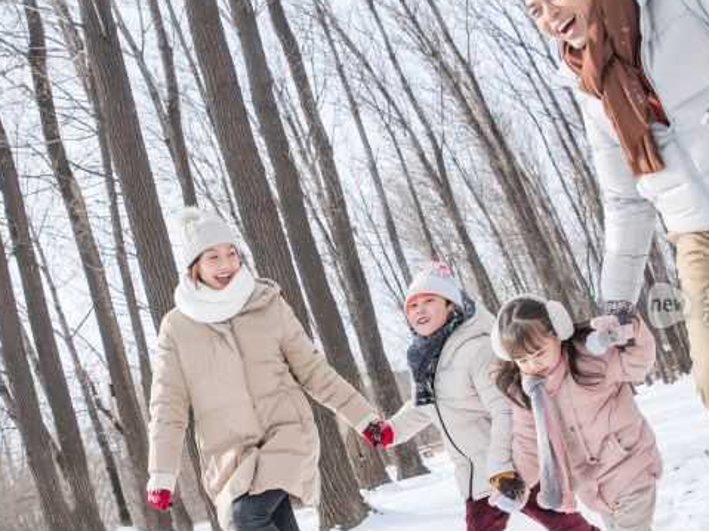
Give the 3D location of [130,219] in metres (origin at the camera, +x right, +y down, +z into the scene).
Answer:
(-2.24, -0.45, 7.04)

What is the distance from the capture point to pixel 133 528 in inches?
630

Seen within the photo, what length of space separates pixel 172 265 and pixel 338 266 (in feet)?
34.8

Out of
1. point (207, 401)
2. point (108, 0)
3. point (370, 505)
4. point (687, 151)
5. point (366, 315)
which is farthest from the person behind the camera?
point (366, 315)

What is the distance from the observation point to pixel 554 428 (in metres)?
2.60

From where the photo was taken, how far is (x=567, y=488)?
2541 millimetres

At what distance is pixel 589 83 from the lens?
7.42 ft

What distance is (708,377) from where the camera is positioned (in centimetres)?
214

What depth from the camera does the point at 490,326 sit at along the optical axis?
3142 millimetres

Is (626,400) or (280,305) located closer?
(626,400)

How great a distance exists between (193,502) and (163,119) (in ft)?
164

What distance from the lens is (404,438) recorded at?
3167mm

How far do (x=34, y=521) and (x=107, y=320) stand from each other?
54832 mm

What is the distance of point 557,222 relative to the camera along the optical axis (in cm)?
2174

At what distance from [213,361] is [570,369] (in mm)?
1586

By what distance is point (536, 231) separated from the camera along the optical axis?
11.1 metres

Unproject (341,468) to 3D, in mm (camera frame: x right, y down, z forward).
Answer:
(-114, 1773, 5912)

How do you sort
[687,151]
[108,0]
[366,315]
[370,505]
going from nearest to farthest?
1. [687,151]
2. [370,505]
3. [108,0]
4. [366,315]

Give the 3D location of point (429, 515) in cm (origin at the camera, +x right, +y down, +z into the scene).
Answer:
(62, 206, 552)

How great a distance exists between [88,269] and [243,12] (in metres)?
7.14

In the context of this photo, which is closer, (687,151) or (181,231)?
(687,151)

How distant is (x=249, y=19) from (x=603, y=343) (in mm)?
6264

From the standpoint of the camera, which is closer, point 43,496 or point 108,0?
point 108,0
